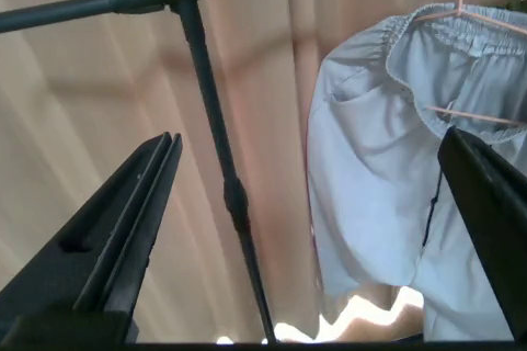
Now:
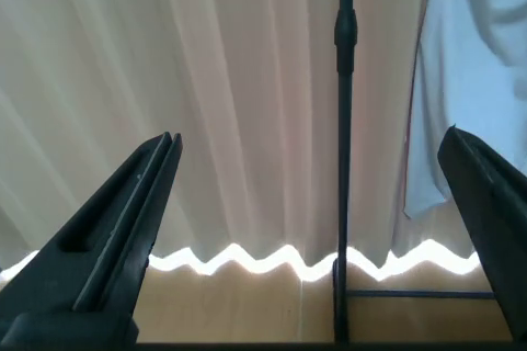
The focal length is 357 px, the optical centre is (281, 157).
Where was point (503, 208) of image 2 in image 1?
on the gripper
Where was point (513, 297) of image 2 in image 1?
on the gripper
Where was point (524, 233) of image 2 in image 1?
on the gripper
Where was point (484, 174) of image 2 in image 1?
on the gripper
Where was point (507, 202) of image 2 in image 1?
on the gripper
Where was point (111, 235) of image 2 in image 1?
on the gripper
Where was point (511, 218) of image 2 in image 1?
on the gripper
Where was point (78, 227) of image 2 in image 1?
on the gripper
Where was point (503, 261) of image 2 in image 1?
on the gripper
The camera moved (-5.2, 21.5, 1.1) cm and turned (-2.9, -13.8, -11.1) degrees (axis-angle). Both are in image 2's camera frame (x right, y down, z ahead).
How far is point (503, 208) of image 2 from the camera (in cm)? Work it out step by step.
In image 1: it moves with the camera, so can't triangulate
Depth ≈ 10.2 cm
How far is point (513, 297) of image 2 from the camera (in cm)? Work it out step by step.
In image 1: it moves with the camera, so can't triangulate
Depth ≈ 10.1 cm
